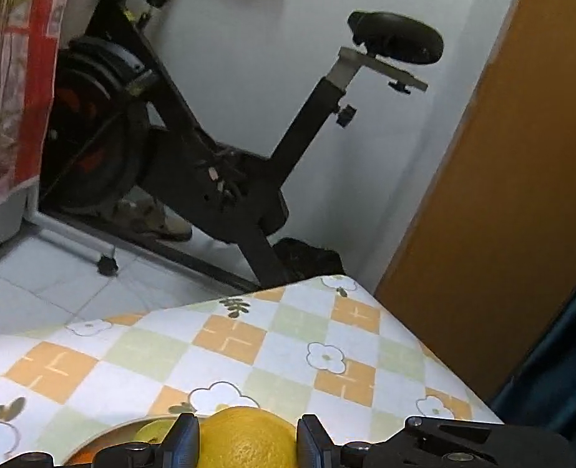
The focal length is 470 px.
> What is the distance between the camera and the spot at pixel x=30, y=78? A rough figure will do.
92 centimeters
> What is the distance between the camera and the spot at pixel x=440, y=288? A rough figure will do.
79 centimeters
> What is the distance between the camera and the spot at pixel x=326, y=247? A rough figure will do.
147 centimeters
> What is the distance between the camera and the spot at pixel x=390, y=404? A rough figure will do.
39 centimeters
